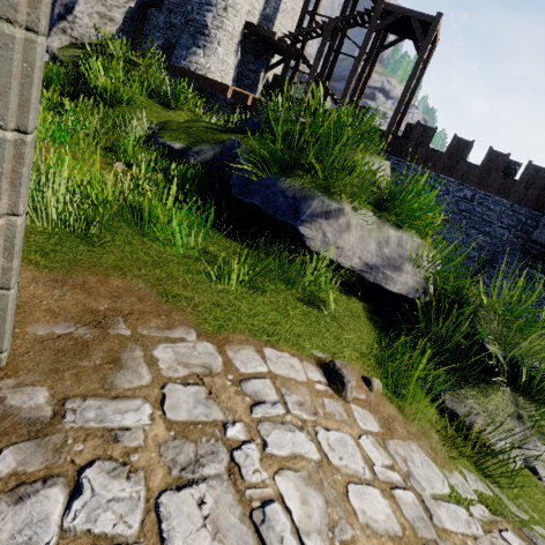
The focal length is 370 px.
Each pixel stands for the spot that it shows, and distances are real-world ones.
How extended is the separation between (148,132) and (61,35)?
513cm

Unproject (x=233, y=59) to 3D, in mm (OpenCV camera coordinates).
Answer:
(-2114, -11858, 19829)

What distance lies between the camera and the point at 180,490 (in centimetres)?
165

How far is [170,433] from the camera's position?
186cm

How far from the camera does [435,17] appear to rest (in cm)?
1677

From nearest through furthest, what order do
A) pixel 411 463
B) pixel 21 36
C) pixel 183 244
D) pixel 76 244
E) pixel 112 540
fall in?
1. pixel 21 36
2. pixel 112 540
3. pixel 411 463
4. pixel 76 244
5. pixel 183 244

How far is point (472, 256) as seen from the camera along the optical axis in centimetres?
2031

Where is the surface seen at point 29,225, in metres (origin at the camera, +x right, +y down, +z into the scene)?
(-1.90, -0.38, 2.98)

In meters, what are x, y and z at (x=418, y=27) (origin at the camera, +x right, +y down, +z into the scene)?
(7.29, -12.23, 17.22)

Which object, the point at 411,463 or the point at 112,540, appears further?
the point at 411,463

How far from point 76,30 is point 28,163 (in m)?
10.8

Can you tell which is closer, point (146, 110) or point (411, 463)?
point (411, 463)

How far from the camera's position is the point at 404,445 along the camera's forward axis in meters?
2.80

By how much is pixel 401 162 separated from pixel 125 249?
2008 centimetres

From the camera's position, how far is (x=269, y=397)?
2307 mm

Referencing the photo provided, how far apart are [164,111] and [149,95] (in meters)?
1.04

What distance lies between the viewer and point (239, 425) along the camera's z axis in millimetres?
2032

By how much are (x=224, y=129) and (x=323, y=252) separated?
410 cm

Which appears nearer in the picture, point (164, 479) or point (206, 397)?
point (164, 479)

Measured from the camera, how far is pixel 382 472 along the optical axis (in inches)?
93.0

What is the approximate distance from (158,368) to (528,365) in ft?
12.7

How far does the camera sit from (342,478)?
208 cm

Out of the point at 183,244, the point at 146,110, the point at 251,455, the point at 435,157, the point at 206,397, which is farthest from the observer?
the point at 435,157
